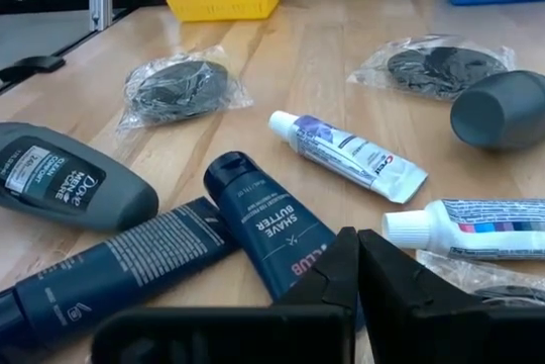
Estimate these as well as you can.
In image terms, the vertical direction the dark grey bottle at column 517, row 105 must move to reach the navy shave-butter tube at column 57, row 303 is down.
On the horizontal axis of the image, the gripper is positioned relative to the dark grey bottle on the left.
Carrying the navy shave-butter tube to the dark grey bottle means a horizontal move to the right in the frame.
